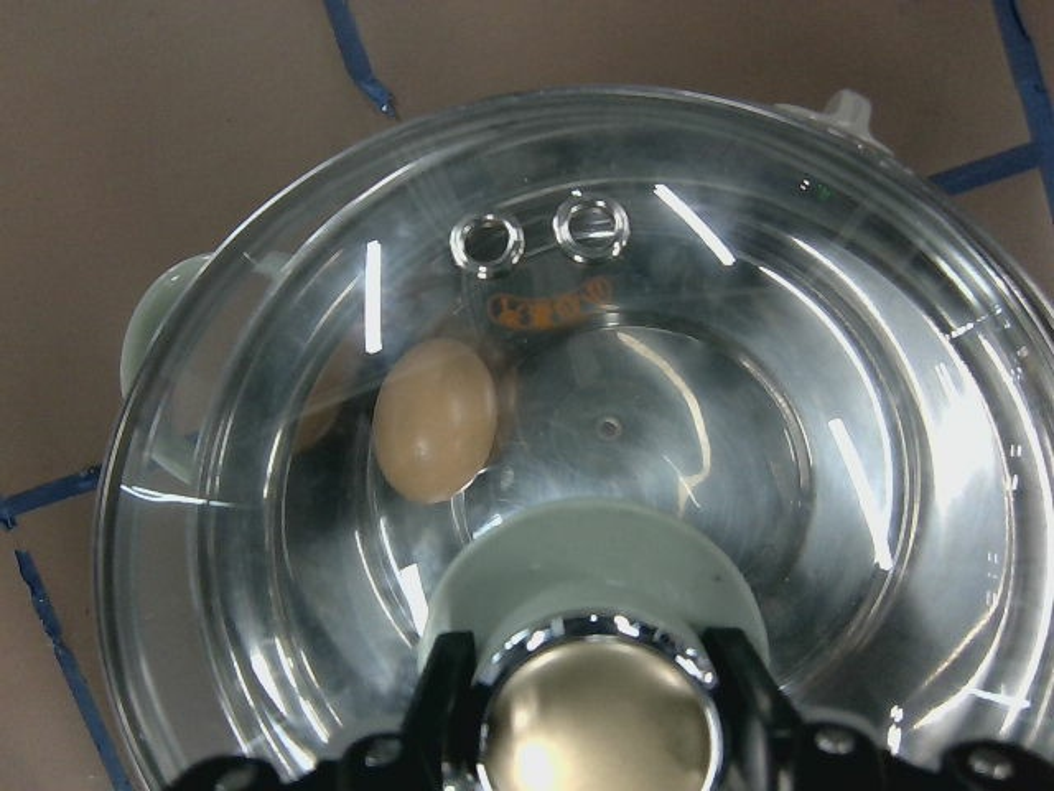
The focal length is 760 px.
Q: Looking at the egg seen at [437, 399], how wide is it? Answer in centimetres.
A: 3.7
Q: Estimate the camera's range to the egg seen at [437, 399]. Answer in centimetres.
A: 22.6
